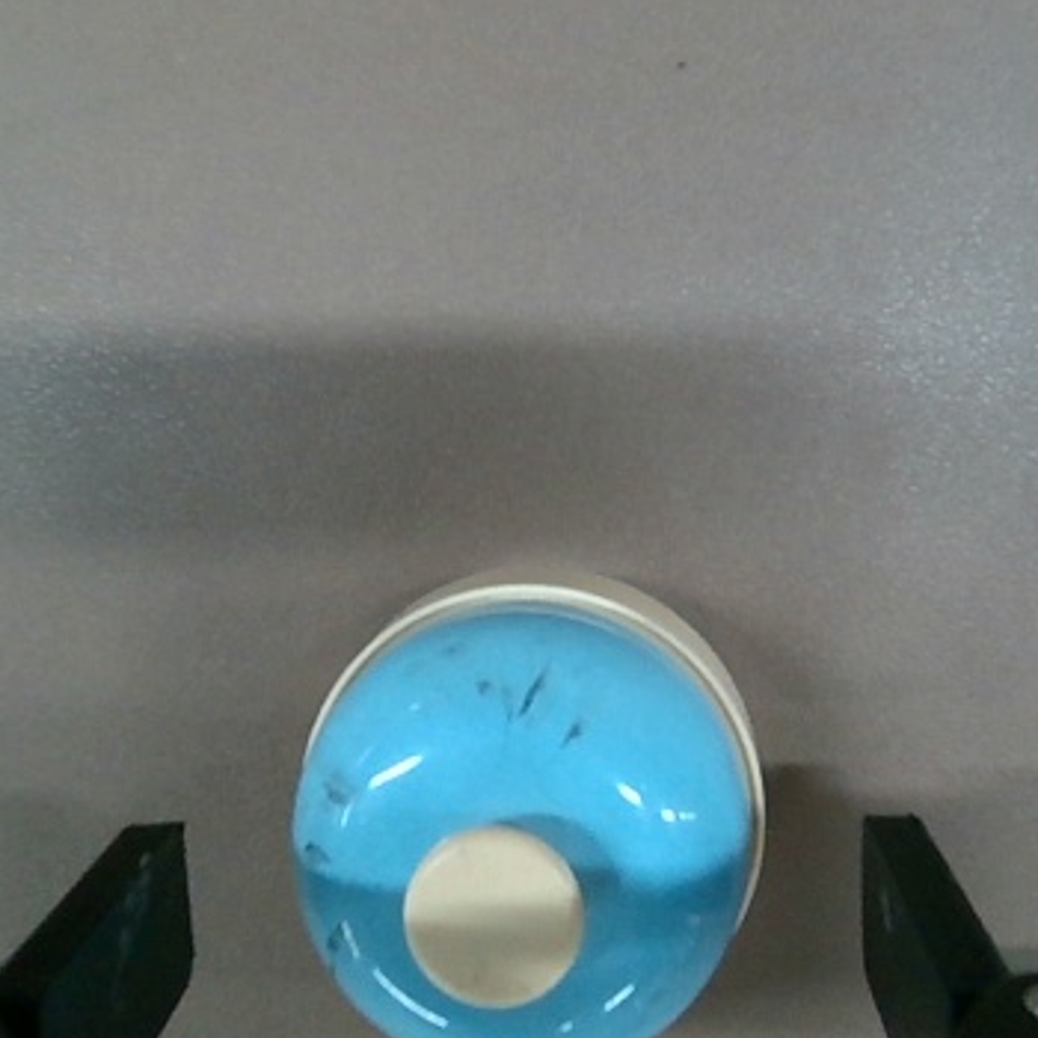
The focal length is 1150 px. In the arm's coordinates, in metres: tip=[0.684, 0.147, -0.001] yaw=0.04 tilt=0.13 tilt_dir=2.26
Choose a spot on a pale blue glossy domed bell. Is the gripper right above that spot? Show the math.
Pale blue glossy domed bell: at (529, 825)
Going straight down, the gripper lands at: (524, 840)
Error right in the picture ≈ 0.006 m
Error up in the picture ≈ 0.016 m
Picture right, in the arm's axes = (cos(yaw), sin(yaw)) = (cos(0.04), sin(0.04)) = (0.999, 0.040)
Picture up, in the arm's axes = (-sin(yaw), cos(yaw)) = (-0.040, 0.999)
Move = error right * picture right + error up * picture up = 0.006 * (0.999, 0.040) + 0.016 * (-0.040, 0.999) = (0.005, 0.016) m
Goal = tip + move = (0.684, 0.147) + (0.005, 0.016) = (0.689, 0.163) m
Distance to move = sqrt(0.005^2 + 0.016^2) = 0.017 m
Lined up (within 0.02 m)? 0.017 < 0.02, so yes
